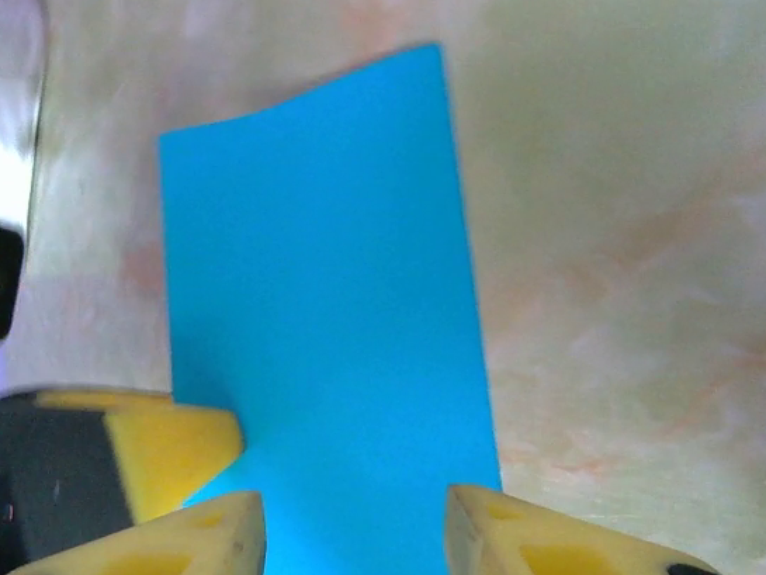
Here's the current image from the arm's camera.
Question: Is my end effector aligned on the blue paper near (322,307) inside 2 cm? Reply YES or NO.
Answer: YES

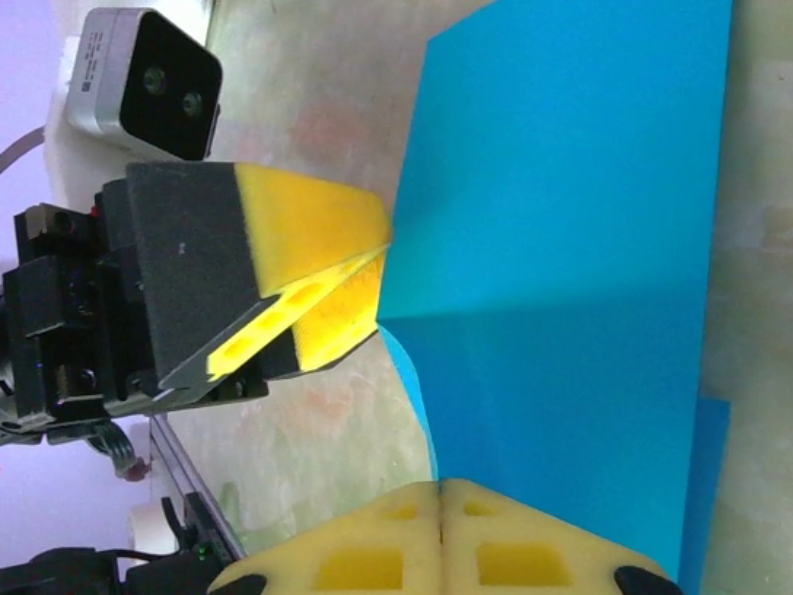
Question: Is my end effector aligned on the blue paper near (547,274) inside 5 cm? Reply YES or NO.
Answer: YES

